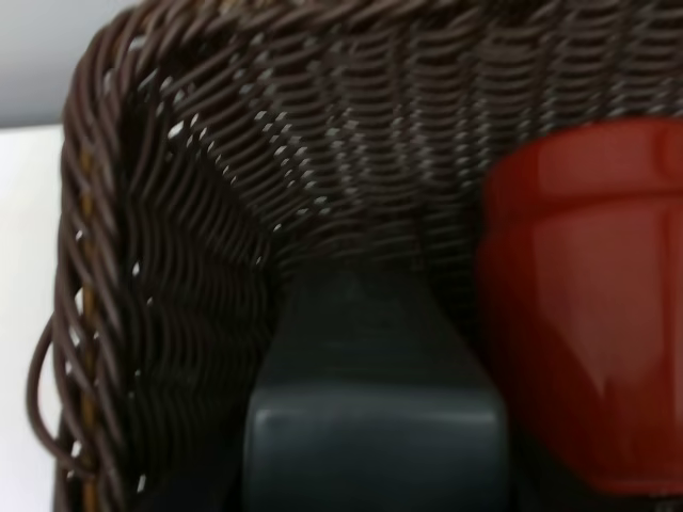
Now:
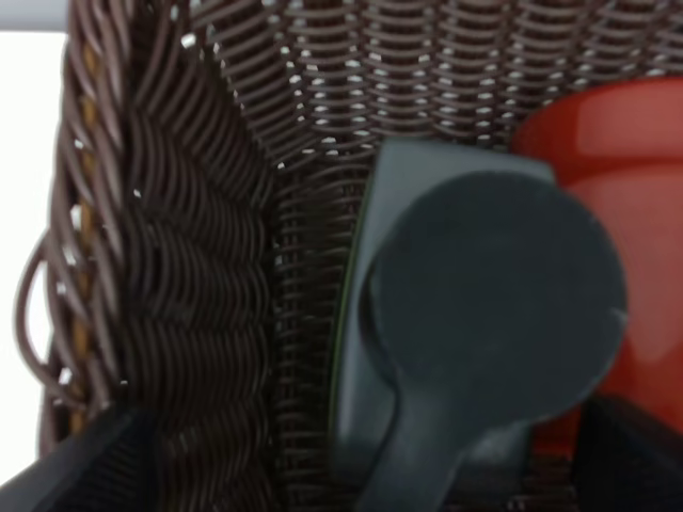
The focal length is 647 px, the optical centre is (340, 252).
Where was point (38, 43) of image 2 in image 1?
[48, 132]
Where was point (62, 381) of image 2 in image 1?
[74, 454]
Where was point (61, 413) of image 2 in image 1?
[74, 484]
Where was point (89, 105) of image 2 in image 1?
[86, 198]
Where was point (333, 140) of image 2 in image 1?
[325, 199]
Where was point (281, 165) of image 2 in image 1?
[278, 227]
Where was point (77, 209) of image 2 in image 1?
[79, 293]
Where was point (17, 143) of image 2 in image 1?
[33, 226]
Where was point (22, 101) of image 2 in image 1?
[36, 187]
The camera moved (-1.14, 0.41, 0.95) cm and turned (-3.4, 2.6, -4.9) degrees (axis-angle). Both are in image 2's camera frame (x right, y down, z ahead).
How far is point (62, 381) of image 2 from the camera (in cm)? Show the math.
Same point in image 1: (74, 454)
Lens distortion: small
Corrected for the turn = (74, 454) rotated by (3.4, -2.6, 4.9) degrees = (29, 392)
Shift in x = 29 − 62 = -33 px
Pixels from centre = 29 − 340 = -311 px
Depth = (focal length × move right − pixels from centre × move ahead) / shift = (647 × (-1.14) − (-311) × 0.95) / (-33) = (-737.58 − (-295.45)) / (-33) = -442.13 / (-33) = 13.4 cm
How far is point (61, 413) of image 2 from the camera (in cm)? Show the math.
Same point in image 1: (74, 484)
Lens distortion: small
Corrected for the turn = (74, 484) rotated by (3.4, -2.6, 4.9) degrees = (27, 421)
Shift in x = 27 − 61 = -34 px
Pixels from centre = 27 − 340 = -313 px
Depth = (focal length × move right − pixels from centre × move ahead) / shift = (647 × (-1.14) − (-313) × 0.95) / (-34) = (-737.58 − (-297.35)) / (-34) = -440.23 / (-34) = 12.9 cm
